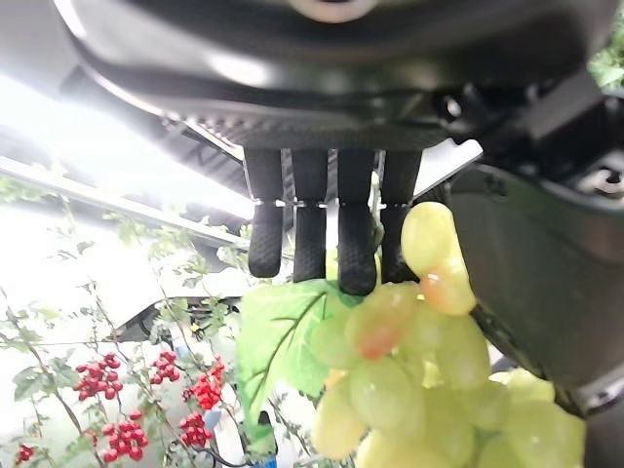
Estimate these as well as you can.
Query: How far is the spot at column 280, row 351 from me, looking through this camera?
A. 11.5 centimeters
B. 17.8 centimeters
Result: A
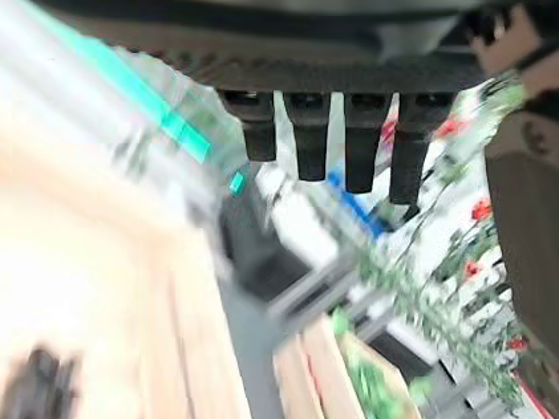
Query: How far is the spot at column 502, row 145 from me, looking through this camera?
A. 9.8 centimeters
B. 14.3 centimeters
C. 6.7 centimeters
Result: C
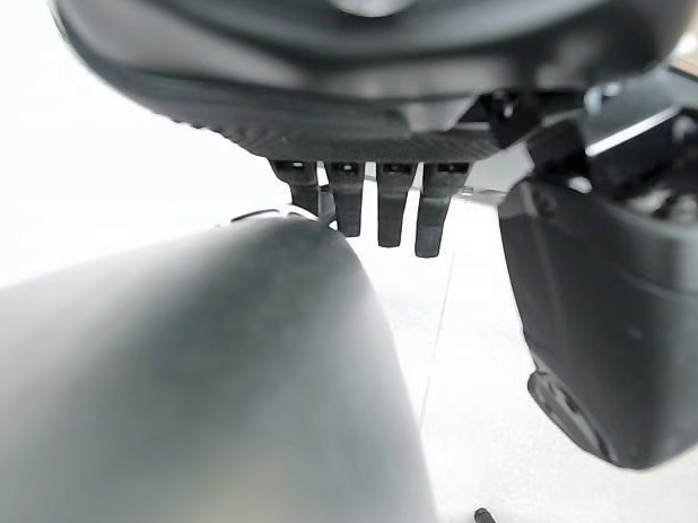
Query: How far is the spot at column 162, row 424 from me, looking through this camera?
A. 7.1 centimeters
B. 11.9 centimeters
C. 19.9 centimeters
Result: A
